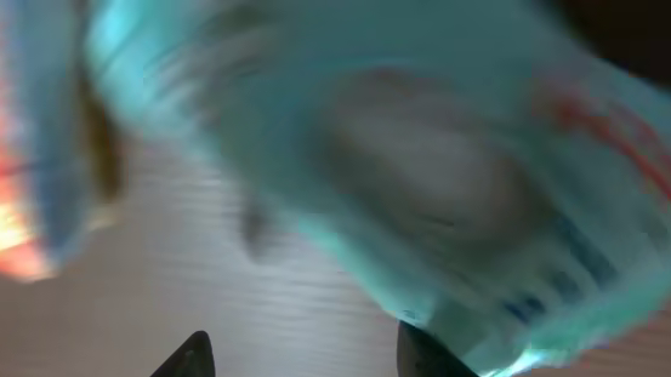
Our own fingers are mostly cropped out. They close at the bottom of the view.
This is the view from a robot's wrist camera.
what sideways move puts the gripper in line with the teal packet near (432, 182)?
0.033 m right

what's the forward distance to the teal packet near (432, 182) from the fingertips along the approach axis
about 0.018 m

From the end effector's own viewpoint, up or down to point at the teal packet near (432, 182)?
up

